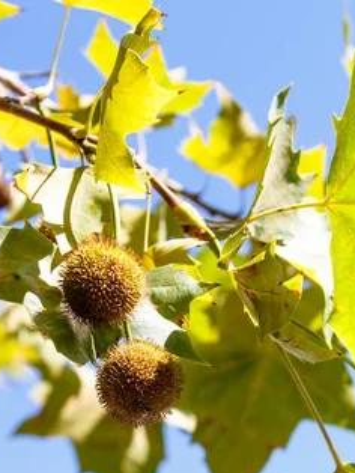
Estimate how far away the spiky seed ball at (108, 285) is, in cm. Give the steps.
Edges: (100, 234), (100, 326)
Physical size ≈ 3.1 cm
Size in the image = 326 - 234 = 92 px
Focal length ≈ 1370 px
Depth = focal length * physical size / size in the image = 1370 * 3.1 / 92 = 46.2 cm
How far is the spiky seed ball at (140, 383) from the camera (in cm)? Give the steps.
Edges: (95, 383), (183, 383)
Physical size ≈ 3.0 cm
Size in the image = 183 - 95 = 88 px
Depth = focal length * physical size / size in the image = 1370 * 3.0 / 88 = 46.7 cm
